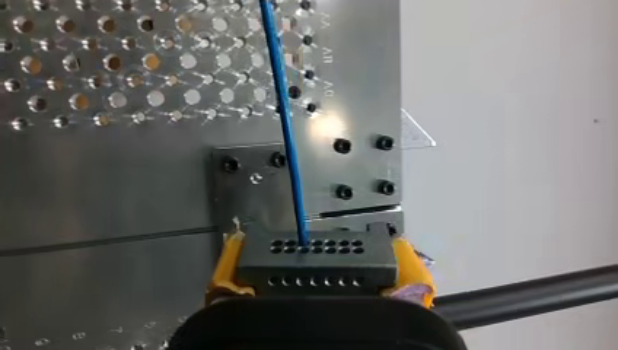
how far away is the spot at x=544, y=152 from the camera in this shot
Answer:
0.360 meters
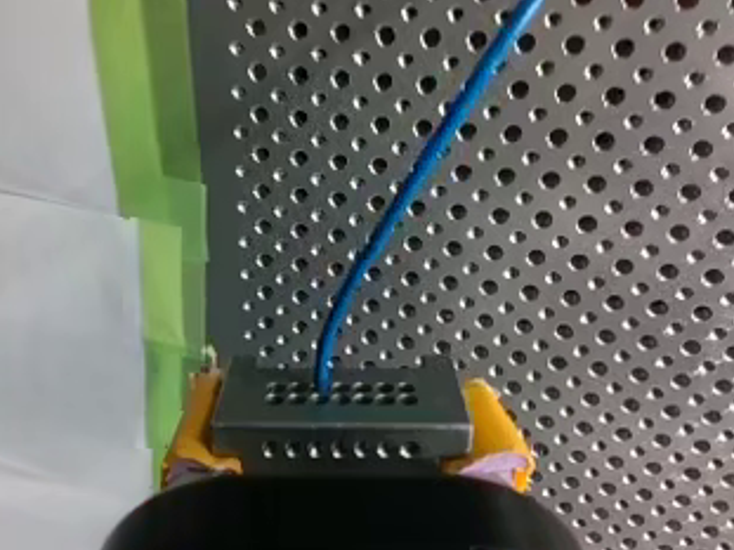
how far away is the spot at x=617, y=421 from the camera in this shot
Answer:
0.389 meters
